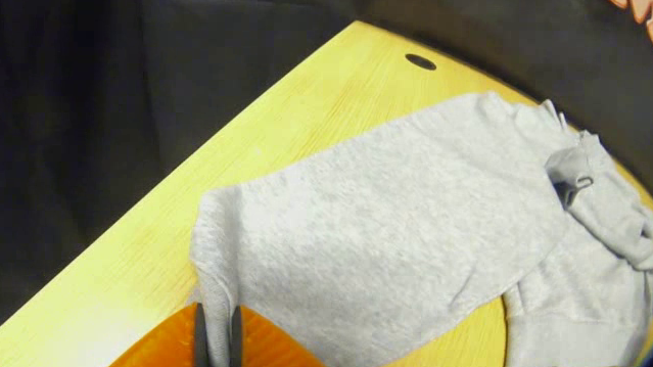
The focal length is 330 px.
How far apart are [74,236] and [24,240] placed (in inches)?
5.92

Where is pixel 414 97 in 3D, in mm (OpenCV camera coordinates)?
(116, -118, 392)

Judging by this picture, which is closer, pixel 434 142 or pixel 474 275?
pixel 474 275

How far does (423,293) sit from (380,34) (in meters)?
0.525

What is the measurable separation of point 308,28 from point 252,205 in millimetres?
497

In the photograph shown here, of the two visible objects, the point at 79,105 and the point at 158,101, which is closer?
the point at 79,105

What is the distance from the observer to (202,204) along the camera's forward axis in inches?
6.84

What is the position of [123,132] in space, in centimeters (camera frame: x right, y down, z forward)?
(-42.0, -12.4, 58.1)

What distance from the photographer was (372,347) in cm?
15.2

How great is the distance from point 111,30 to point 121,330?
0.554 meters

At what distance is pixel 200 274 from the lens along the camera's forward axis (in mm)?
143

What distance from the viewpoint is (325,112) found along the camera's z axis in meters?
0.312

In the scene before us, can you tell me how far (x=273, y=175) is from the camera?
21.7cm

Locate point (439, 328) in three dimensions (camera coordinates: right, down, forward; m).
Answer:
(0.074, 0.094, 0.169)

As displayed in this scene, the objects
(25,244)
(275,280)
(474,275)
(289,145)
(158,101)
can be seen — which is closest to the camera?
(275,280)

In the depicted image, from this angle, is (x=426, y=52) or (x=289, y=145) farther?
(x=426, y=52)

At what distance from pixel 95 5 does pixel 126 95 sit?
0.237 m

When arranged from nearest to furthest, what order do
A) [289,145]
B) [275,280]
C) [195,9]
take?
[275,280]
[289,145]
[195,9]

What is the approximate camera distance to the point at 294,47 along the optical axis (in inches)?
22.75

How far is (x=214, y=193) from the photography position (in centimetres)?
18.1

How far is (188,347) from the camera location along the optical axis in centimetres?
9.3

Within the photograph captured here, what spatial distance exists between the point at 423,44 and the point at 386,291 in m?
0.559

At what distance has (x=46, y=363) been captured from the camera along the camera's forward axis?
0.090 meters
